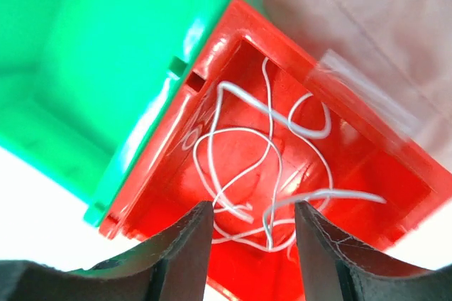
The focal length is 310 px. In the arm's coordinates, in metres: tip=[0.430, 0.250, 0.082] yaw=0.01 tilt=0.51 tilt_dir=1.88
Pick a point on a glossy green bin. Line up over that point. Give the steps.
Glossy green bin: pixel (72, 65)
Spot straight below the gripper: (269, 157)
Offset right in the image ≈ -0.139 m
Offset up in the image ≈ 0.059 m
Image right, in the arm's axes = (cos(yaw), sin(yaw)) = (cos(0.01), sin(0.01)) = (1.000, 0.010)
Image up, in the arm's axes = (-sin(yaw), cos(yaw)) = (-0.010, 1.000)
Move = offset right · image right + offset up · image up = -0.139 · (1.000, 0.010) + 0.059 · (-0.010, 1.000) = (-0.140, 0.058) m
Target = tip + move = (0.430, 0.250) + (-0.140, 0.058) = (0.290, 0.308) m
Length of the move = √((-0.140)² + 0.058²) = 0.152 m
Lined up before the move (within 0.02 m)? 0.152 ≥ 0.02, so no
